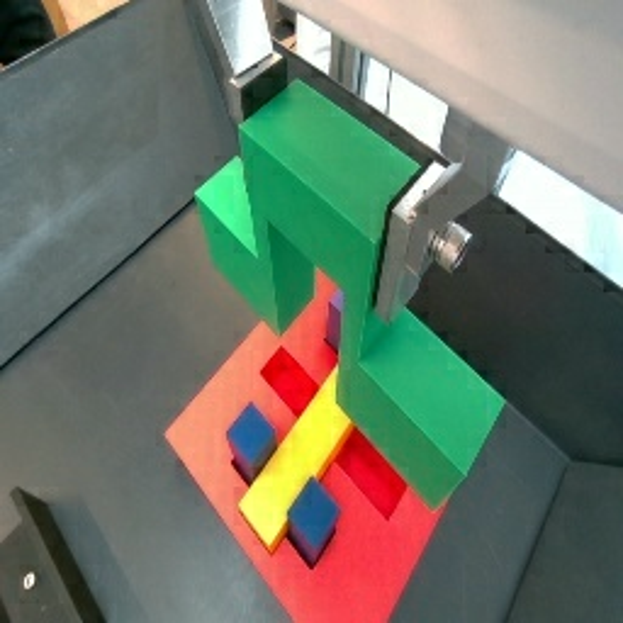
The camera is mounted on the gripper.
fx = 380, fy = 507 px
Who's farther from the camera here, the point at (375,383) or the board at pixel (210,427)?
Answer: The board at pixel (210,427)
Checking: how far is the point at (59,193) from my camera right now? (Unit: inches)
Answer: 18.7 inches
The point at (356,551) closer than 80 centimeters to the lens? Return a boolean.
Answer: True
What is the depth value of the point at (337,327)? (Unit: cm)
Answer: 37.8 centimeters
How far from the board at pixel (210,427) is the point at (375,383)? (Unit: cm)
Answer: 25.3 centimeters
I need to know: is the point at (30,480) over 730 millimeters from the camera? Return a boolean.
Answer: False
